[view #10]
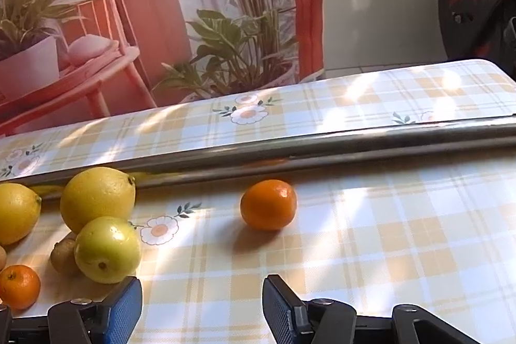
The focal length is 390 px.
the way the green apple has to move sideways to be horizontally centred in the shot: right.
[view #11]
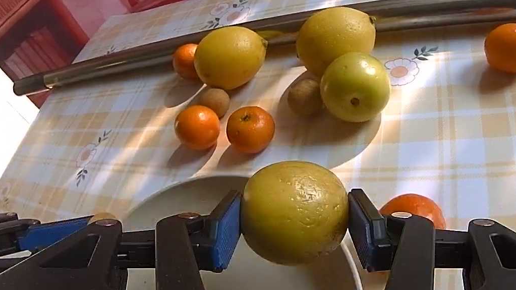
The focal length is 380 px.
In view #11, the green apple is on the right.
